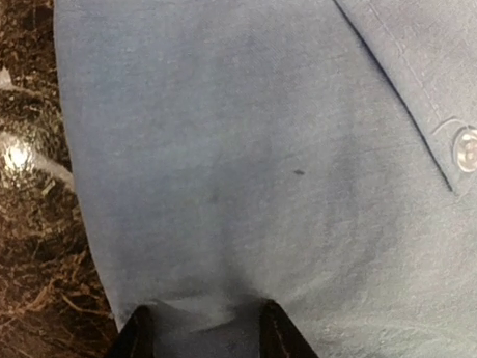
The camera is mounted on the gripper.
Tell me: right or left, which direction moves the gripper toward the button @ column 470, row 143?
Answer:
Right.
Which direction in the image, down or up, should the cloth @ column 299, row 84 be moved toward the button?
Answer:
Down.
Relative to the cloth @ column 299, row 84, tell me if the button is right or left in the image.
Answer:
Right.
